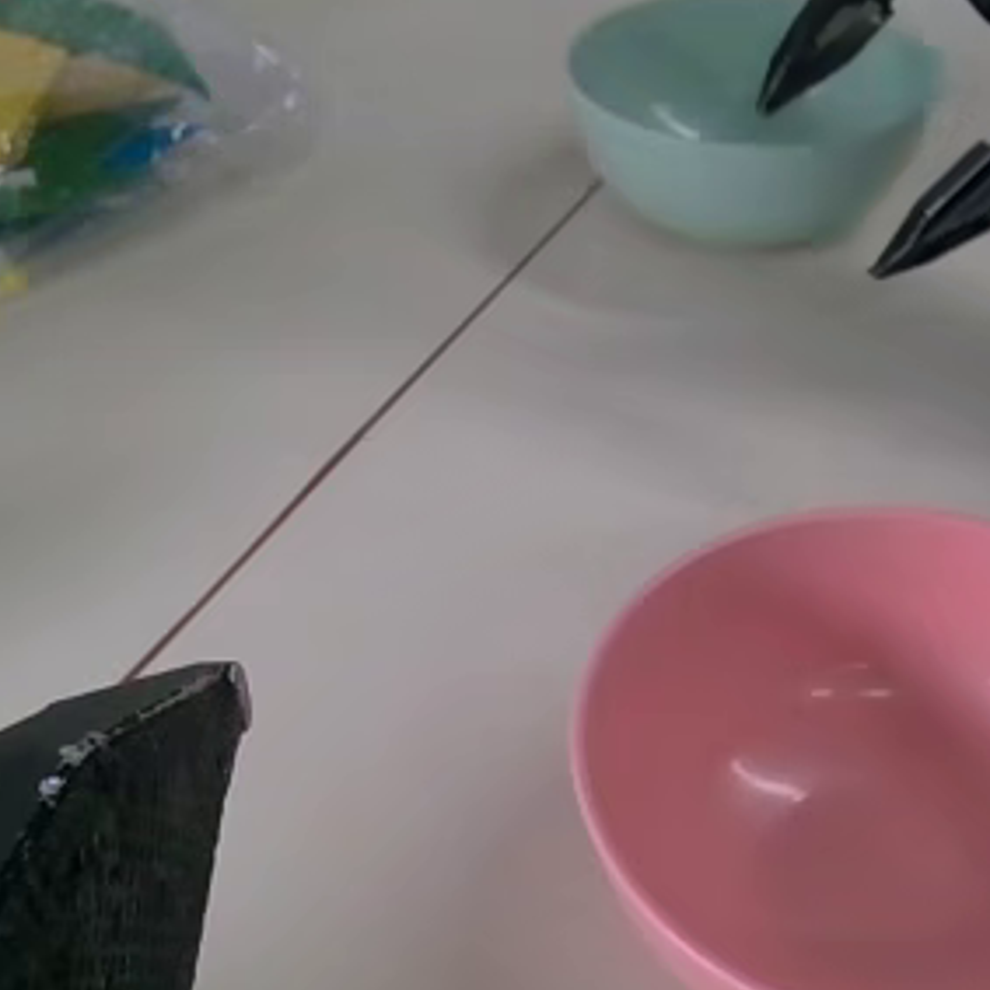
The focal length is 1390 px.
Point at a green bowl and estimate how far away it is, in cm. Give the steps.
Location: (669, 71)
Opposite edges: (571, 64), (901, 167)
Size in the image = sqrt((901 - 571)^2 + (167 - 64)^2) = 346 px
True size: about 12.2 cm
Depth = focal length * true size / size in the image = 1390 * 12.2 / 346 = 49.0 cm
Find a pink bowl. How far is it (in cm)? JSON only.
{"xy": [893, 778], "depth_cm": 30.2}
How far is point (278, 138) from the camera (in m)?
0.518
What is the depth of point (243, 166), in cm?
50.4
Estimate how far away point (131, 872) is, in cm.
7.8
